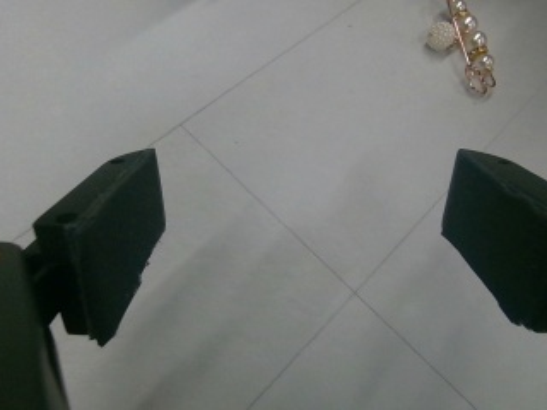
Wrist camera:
### Based on this photo, what's the distance between the pearl pin seen at (467,45) and the point at (445,320)? Roughly is fine.
0.12 m

### How far is the point at (101,139) from the point at (156,340)? Roughly is fine.
0.08 m

### I'd like the distance from the camera to the pearl pin seen at (467,45). Roughly is fine.
0.16 m

### whether the point at (347,188) is farther from the viewer than the point at (156,340)
Answer yes or no.
yes

